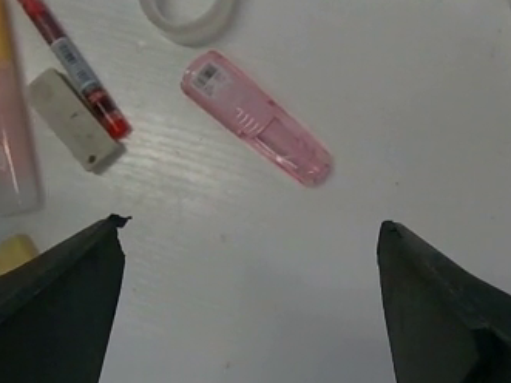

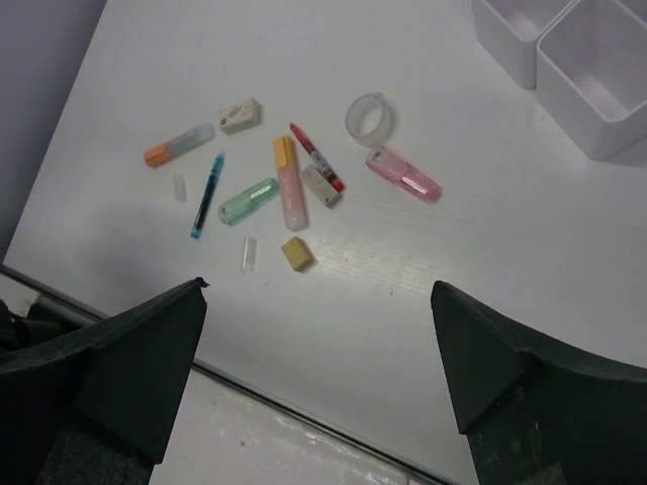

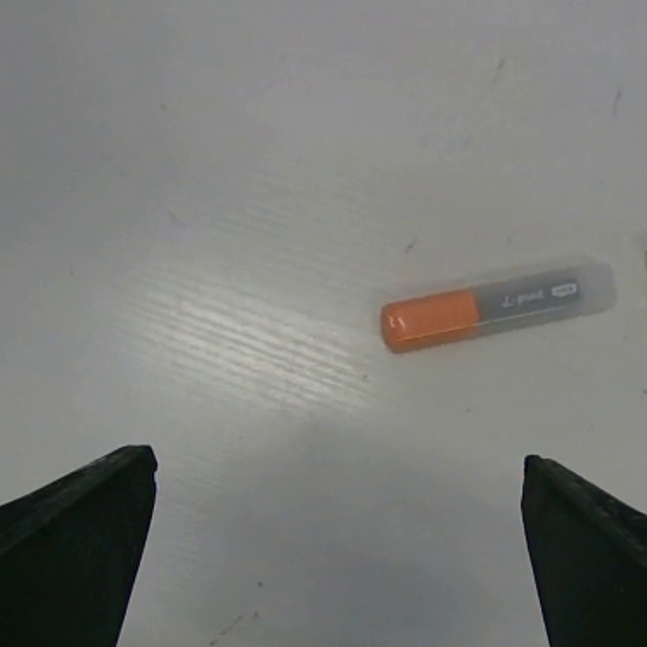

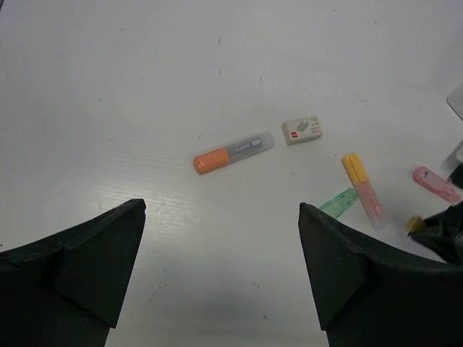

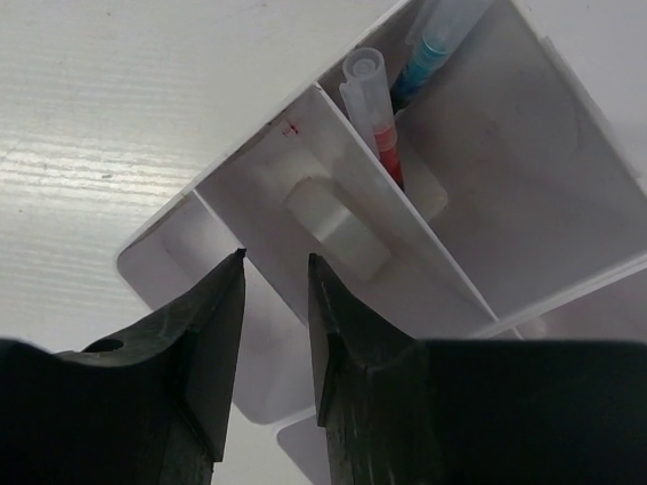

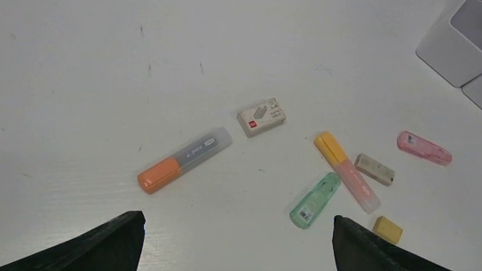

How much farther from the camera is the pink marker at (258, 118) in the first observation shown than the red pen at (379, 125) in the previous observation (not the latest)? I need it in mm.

158 mm

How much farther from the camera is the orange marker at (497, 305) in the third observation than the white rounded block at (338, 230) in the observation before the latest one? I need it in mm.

125 mm

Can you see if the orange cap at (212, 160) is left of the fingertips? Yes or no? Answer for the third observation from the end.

yes

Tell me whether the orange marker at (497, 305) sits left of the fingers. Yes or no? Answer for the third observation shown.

no

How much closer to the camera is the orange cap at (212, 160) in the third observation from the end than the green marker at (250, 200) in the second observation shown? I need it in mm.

99 mm

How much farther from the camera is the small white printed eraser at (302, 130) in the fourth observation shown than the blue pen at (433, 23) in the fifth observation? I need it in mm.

291 mm

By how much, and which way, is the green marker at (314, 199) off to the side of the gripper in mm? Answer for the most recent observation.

81 mm to the right

